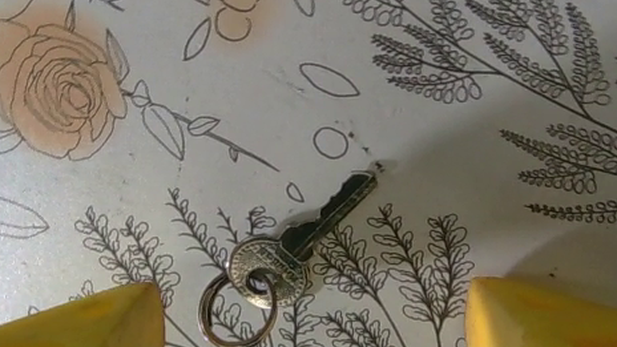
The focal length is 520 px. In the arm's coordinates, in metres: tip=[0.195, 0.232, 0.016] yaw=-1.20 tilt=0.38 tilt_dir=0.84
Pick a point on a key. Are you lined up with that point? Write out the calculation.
Key: at (261, 258)
Where the gripper would land: (319, 293)
Gap right in the picture ~ -0.010 m
Gap up in the picture ~ 0.007 m
Picture right, in the arm's axes = (cos(yaw), sin(yaw)) = (cos(-1.20), sin(-1.20)) = (0.362, -0.932)
Picture up, in the arm's axes = (-sin(yaw), cos(yaw)) = (0.932, 0.362)
Move = gap right * picture right + gap up * picture up = -0.010 * (0.362, -0.932) + 0.007 * (0.932, 0.362) = (0.003, 0.012) m
Target = tip + move = (0.195, 0.232) + (0.003, 0.012) = (0.198, 0.244) m
Length of the move = sqrt(0.003**2 + 0.012**2) = 0.012 m
Lined up (within 0.02 m)? 0.012 < 0.02, so yes
